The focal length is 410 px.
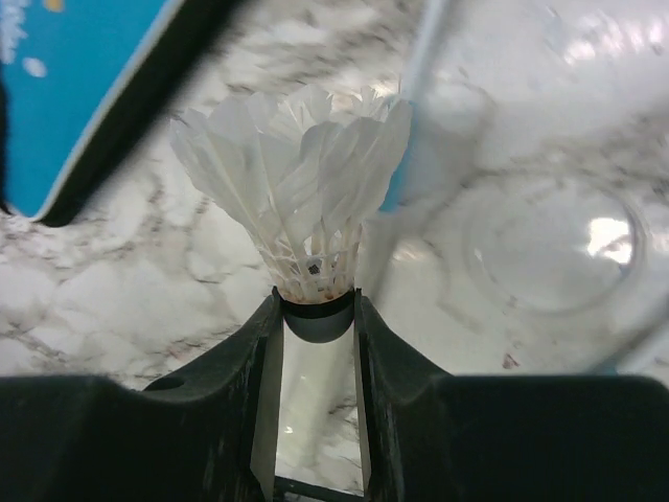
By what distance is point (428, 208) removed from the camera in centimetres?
18.9

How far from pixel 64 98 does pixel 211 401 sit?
9.57 inches

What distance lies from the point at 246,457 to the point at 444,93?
15.5cm

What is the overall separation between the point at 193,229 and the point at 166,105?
0.234ft

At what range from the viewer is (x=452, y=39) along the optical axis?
0.164 metres

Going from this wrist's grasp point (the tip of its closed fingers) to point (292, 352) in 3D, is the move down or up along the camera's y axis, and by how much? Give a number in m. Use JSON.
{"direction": "down", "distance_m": 0.040}

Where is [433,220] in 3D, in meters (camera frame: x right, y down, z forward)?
(0.044, -0.015, 0.189)

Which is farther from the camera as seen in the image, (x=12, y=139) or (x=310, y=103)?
(x=12, y=139)

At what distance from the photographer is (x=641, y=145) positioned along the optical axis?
0.151 m

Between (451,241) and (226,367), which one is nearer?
(226,367)

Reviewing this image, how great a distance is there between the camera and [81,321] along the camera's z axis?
32.3 centimetres

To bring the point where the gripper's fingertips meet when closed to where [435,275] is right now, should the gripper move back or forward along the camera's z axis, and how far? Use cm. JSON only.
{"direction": "forward", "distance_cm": 4.8}

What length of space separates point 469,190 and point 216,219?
14.1 centimetres

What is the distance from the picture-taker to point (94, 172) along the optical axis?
0.778 ft

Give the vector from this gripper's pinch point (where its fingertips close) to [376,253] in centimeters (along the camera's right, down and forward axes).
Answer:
(2.6, -1.9, 5.6)

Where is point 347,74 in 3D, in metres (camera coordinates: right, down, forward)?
(0.005, -0.080, 0.184)

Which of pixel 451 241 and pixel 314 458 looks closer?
pixel 451 241

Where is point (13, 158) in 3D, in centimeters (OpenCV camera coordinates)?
(-20.7, -6.1, 25.9)

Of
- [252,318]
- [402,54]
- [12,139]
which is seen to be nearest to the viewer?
[252,318]

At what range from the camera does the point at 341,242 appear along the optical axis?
0.404 ft

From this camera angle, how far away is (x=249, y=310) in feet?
0.820

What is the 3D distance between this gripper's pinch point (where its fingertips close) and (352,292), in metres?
0.015

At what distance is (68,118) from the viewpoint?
231 millimetres

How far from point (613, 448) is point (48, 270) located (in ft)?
1.247

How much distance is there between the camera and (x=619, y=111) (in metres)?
0.150

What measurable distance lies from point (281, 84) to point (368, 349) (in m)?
0.150

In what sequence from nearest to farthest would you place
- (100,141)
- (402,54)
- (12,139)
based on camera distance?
(402,54) < (100,141) < (12,139)
